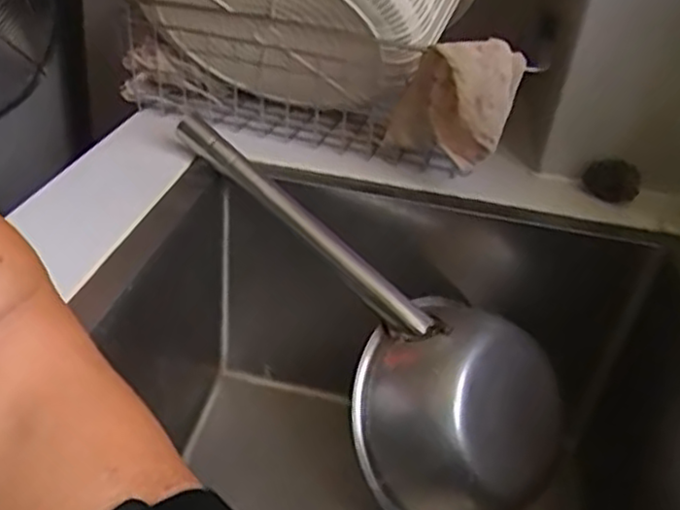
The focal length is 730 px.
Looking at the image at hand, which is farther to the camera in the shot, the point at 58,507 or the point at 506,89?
the point at 506,89

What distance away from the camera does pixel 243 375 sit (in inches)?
27.05

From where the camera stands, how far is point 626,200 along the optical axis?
0.628 metres

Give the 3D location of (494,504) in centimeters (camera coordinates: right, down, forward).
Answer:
(10.8, 17.5, 51.2)

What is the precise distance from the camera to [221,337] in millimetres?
643

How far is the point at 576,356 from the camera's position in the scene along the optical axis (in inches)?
26.06

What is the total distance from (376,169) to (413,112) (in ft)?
0.185

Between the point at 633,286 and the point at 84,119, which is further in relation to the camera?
the point at 84,119

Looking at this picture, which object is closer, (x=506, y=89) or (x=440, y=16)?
(x=506, y=89)

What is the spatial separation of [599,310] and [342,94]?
0.282m

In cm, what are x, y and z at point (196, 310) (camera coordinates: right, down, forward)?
(-12.8, 5.0, 64.2)

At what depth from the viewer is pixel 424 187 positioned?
62.2 cm

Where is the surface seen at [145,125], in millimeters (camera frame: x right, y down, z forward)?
(-184, -121, 679)

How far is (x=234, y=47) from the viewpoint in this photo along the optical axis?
24.70 inches

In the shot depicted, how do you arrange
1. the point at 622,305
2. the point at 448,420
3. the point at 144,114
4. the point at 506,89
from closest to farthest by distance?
1. the point at 448,420
2. the point at 506,89
3. the point at 622,305
4. the point at 144,114

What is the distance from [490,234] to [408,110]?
0.437ft

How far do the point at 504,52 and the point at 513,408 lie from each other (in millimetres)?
259

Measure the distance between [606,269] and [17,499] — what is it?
0.480 m

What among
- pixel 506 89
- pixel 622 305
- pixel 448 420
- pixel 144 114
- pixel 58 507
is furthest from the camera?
pixel 144 114

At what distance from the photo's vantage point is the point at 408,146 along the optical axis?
2.083 ft

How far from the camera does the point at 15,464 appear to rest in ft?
0.783

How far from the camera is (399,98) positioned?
24.22 inches

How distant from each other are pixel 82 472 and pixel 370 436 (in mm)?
318
